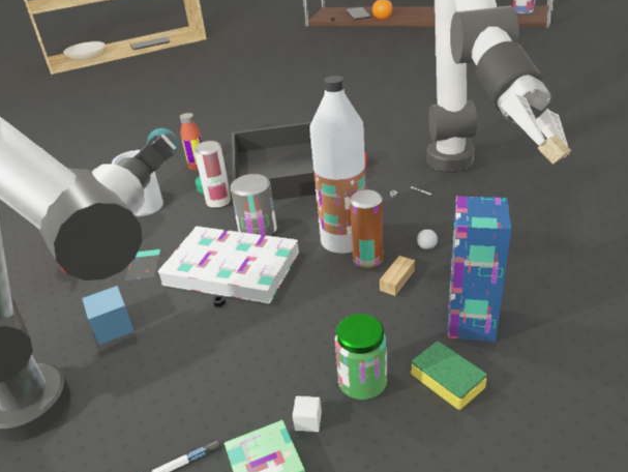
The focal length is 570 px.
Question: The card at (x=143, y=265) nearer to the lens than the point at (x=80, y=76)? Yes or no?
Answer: yes

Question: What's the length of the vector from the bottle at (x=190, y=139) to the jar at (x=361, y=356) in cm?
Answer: 77.8 centimetres

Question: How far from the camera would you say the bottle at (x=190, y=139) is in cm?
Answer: 131.8 centimetres

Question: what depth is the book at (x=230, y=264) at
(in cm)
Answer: 100.5 centimetres

